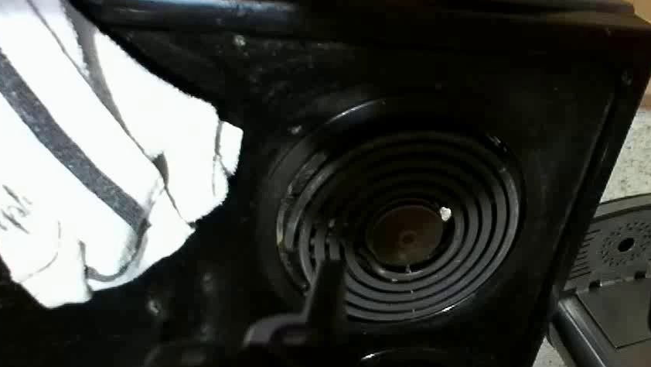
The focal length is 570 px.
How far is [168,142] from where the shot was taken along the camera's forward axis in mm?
346

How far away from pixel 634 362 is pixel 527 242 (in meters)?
0.155

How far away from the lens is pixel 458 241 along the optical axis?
46.8cm

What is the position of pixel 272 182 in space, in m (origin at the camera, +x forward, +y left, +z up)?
(0.413, 0.037, 0.000)

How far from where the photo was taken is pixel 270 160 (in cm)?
40.3

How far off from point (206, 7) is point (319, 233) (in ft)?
0.604

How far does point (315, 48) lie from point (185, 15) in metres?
0.076

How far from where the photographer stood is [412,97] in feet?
1.278

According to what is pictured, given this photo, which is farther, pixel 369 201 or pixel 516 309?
pixel 516 309

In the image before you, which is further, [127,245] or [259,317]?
[259,317]

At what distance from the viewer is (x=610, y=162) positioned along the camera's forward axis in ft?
1.509

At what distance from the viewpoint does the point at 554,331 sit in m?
0.595

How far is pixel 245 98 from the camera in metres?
0.374

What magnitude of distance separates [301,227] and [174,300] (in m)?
0.120

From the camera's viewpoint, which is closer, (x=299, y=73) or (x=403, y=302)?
(x=299, y=73)

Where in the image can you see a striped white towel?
[68, 147]

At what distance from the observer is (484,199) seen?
1.470ft

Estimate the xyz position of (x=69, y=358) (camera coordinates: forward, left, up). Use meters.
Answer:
(0.483, 0.207, -0.144)
